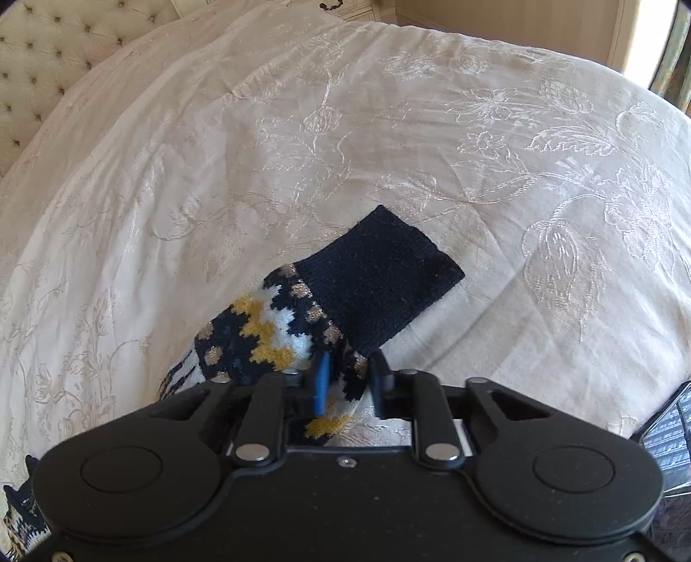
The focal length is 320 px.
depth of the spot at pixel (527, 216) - 0.149 metres
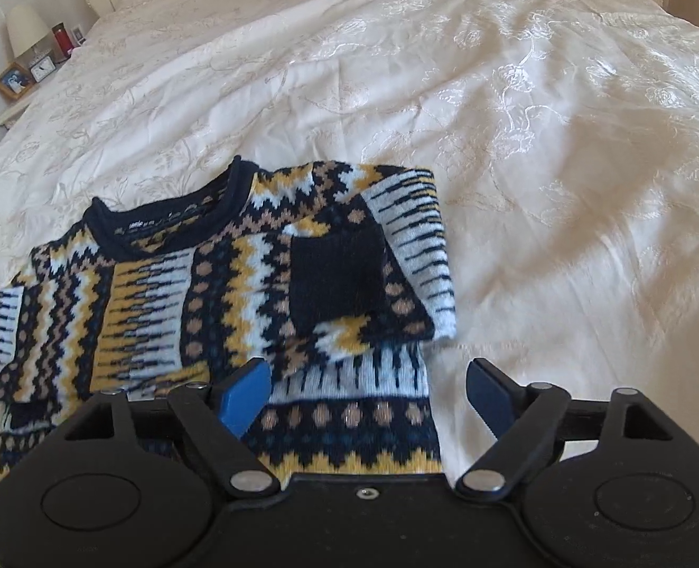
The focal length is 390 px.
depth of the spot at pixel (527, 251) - 0.250 metres
